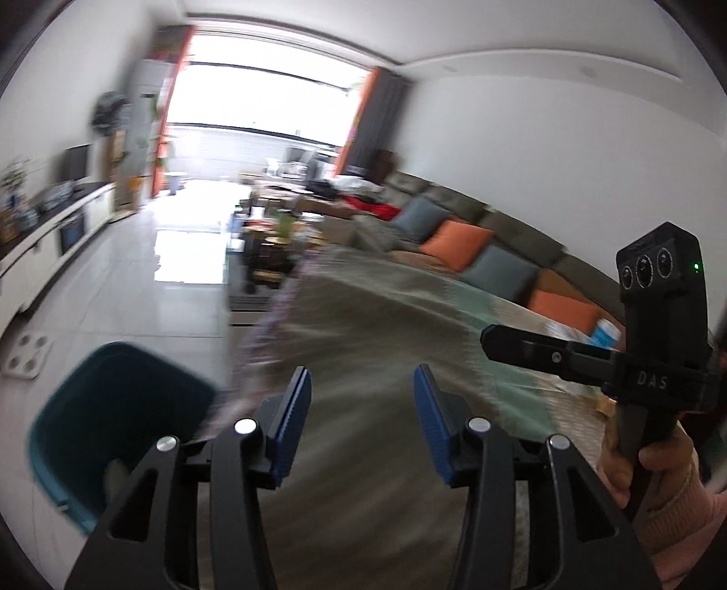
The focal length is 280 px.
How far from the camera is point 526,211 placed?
1750 millimetres

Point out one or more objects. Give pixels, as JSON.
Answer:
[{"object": "teal trash bin", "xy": [113, 426]}]

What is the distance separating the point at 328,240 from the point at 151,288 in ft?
3.512

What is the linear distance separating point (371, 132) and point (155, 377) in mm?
3617

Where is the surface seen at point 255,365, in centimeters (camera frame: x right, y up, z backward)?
(-8.1, -4.7, -19.0)

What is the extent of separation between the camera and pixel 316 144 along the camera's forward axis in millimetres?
3988

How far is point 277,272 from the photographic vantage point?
97.5cm

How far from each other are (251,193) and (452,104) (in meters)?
2.380

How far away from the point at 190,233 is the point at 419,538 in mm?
2487

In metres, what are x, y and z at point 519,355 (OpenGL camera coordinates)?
(0.077, -0.027, -0.124)

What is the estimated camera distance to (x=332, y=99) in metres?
3.707

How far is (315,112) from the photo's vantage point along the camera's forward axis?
3746 mm

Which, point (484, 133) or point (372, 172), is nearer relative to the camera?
point (484, 133)

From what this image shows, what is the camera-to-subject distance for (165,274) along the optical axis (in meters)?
1.392

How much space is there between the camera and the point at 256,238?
97.0 centimetres

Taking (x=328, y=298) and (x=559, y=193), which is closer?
(x=328, y=298)

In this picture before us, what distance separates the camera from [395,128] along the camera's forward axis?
3150mm

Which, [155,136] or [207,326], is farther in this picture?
[155,136]
